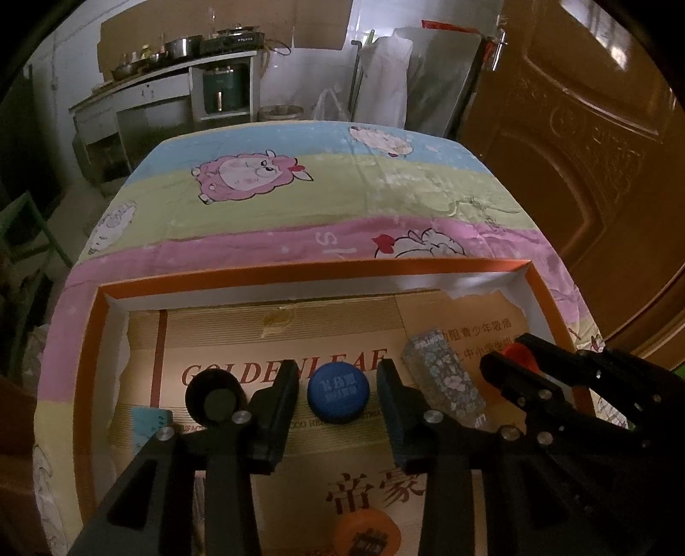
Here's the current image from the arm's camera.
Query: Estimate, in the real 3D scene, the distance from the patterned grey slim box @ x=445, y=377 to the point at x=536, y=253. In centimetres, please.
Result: 22 cm
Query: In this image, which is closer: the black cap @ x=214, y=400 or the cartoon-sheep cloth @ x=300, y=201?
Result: The black cap
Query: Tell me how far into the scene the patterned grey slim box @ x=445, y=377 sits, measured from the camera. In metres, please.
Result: 0.12 m
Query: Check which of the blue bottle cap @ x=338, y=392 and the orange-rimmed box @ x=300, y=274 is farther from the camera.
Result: The orange-rimmed box
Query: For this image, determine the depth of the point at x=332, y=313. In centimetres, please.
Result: 15 cm
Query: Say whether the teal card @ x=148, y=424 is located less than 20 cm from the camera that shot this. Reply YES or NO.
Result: YES
